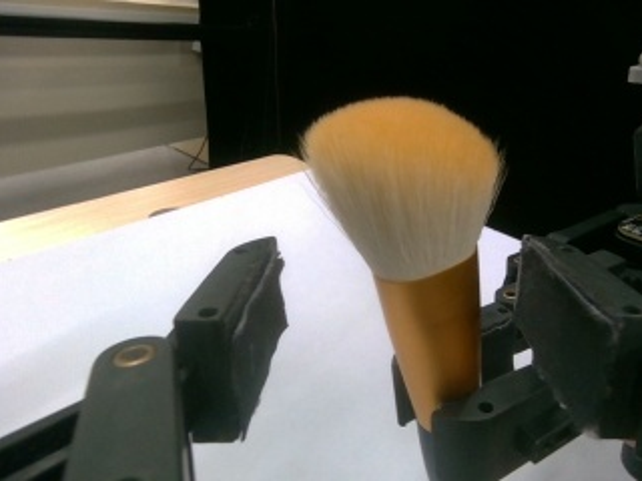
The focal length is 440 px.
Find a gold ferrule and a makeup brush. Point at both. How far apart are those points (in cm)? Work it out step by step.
Gold ferrule: at (432, 311), depth ≈ 8.6 cm
Makeup brush: at (406, 165), depth ≈ 7.2 cm
Gap across the image ≈ 2.7 cm
Depth gap = 8.6 − 7.2 = 1.4 cm
Total distance = √(gap across the image² + depth gap²) = √(2.7² + 1.4²) = 3.0 cm
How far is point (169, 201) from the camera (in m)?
0.492
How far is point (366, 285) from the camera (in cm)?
38.4
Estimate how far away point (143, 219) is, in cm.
45.3
